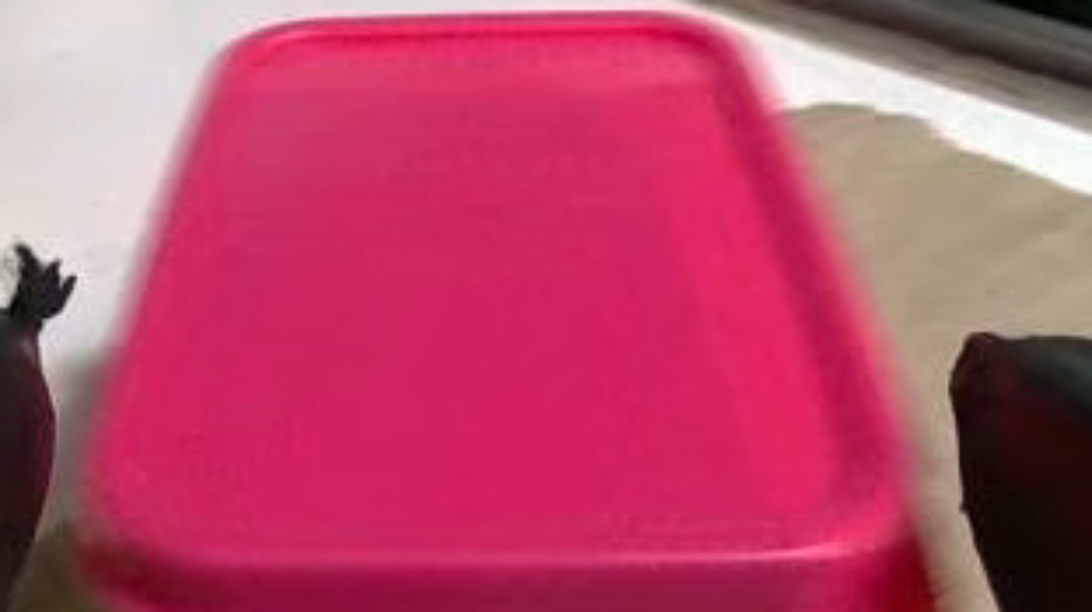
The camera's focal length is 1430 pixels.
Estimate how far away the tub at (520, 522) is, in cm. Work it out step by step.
Real size ≈ 6.3 cm
Edges: (75, 522), (918, 522)
Size in the image = 918 - 75 = 843 px
Depth = focal length · real size / size in the image = 1430 · 6.3 / 843 = 10.7 cm
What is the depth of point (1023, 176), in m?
0.262
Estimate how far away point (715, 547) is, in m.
0.100
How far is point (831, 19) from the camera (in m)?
0.327
